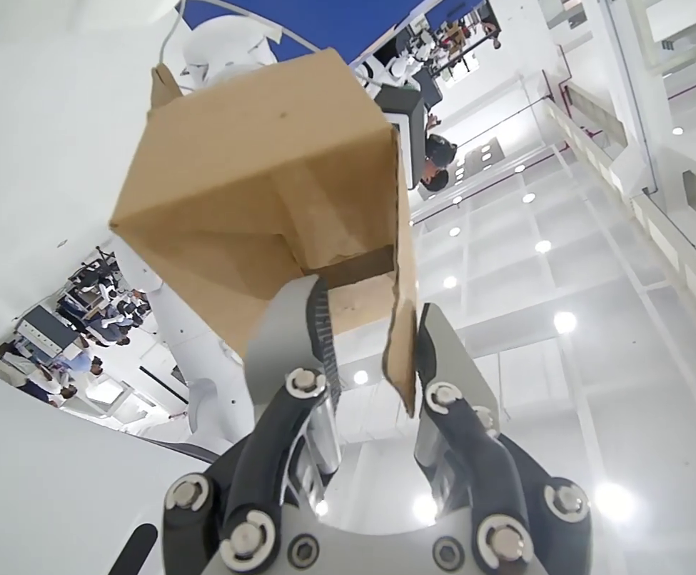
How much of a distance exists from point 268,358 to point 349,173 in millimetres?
57

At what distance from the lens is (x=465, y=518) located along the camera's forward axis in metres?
0.060

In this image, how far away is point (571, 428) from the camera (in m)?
4.633

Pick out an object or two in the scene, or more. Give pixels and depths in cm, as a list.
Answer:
- carton (249, 171): 9.5 cm
- round ceiling lamps (563, 320): 564.3 cm

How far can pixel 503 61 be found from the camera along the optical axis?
705.7cm

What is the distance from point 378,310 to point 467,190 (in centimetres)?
918.4

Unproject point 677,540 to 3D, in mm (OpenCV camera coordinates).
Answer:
(3801, 2903, 3175)

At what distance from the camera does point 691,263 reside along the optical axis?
167.04 inches

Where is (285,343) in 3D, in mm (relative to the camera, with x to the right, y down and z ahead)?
(-18, 16, 97)

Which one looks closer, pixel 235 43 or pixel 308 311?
pixel 308 311

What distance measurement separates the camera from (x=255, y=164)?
96 mm

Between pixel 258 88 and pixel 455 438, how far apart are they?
136 millimetres

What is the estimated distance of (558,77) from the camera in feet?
23.325

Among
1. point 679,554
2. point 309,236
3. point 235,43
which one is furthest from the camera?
point 679,554

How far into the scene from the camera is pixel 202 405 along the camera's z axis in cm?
53.9

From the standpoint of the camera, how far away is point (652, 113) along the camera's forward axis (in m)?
5.145

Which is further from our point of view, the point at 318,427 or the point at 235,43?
the point at 235,43

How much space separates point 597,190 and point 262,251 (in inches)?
336.55
